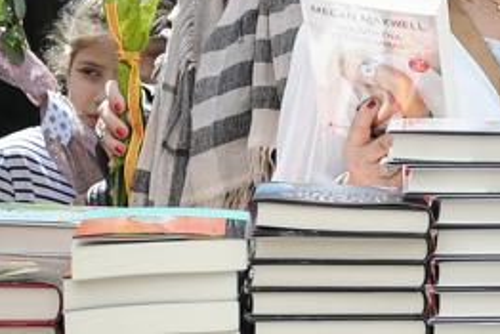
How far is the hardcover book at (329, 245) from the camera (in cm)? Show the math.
Endpoints: (249, 246), (429, 248)
True size ≈ 20.6 cm
Size in the image = √((429 - 249)² + (248 - 246)²) = 180 px
Focal length ≈ 4170 px
Depth = focal length × true size / size in the image = 4170 × 20.6 / 180 = 477.2 cm
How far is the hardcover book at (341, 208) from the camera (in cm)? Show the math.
Endpoints: (252, 207), (431, 214)
True size ≈ 20.5 cm
Size in the image = √((431 - 252)² + (214 - 207)²) = 179 px
Depth = focal length × true size / size in the image = 4170 × 20.5 / 179 = 477.6 cm
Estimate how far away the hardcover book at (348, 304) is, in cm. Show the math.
Endpoints: (250, 303), (424, 303)
True size ≈ 20.0 cm
Size in the image = 424 - 250 = 174 px
Depth = focal length × true size / size in the image = 4170 × 20.0 / 174 = 479.3 cm
